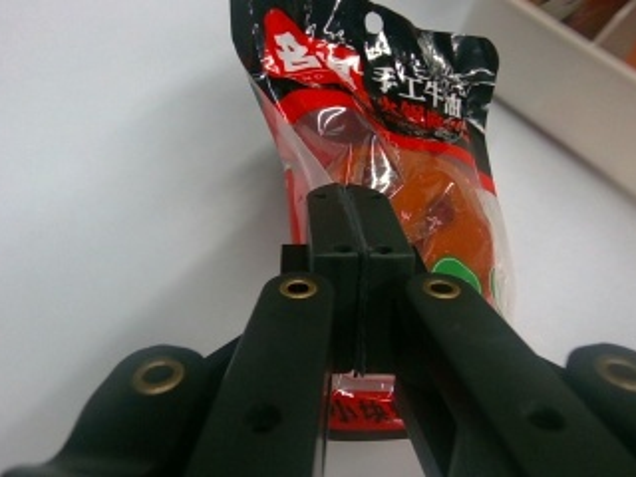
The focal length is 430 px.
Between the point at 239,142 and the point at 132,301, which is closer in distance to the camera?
the point at 132,301

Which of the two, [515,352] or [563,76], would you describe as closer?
[515,352]

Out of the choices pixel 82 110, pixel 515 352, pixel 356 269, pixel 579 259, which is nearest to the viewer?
pixel 515 352

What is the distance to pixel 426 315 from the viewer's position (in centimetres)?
7.0

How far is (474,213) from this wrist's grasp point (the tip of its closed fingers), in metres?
0.039

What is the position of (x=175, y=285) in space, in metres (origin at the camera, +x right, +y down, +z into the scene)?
(-0.046, 0.015, 0.141)

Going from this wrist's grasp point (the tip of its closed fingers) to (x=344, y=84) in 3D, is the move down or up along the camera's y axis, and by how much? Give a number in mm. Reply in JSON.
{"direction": "up", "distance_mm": 45}

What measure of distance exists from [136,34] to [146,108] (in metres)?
0.046

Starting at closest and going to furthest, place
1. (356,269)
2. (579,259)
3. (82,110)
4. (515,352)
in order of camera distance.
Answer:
(515,352), (356,269), (82,110), (579,259)

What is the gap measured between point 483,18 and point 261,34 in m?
0.133

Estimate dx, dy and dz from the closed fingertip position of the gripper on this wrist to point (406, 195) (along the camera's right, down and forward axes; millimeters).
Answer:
(20, -7, 10)

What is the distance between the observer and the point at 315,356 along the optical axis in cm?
6.1

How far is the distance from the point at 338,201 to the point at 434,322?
0.143ft

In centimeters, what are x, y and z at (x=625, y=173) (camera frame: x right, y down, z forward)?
(15.0, -3.2, 21.0)

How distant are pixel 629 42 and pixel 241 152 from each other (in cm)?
17.9

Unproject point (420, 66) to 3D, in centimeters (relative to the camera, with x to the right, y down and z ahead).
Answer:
(3.8, -6.3, 15.9)

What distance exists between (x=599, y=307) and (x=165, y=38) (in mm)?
225

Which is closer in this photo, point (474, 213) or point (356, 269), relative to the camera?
point (356, 269)

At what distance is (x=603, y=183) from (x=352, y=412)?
199mm

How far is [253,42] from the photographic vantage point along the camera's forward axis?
0.130 m

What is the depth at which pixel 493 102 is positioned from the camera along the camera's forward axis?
235 millimetres

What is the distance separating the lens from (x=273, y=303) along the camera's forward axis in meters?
0.072

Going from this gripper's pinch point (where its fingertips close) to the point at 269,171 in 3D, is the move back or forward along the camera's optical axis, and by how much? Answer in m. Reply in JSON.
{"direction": "forward", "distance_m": 0.066}

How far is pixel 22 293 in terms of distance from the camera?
128 mm

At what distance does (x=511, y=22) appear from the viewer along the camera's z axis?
20.0 centimetres

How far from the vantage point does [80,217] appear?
5.68 inches

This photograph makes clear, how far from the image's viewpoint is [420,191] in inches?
4.71
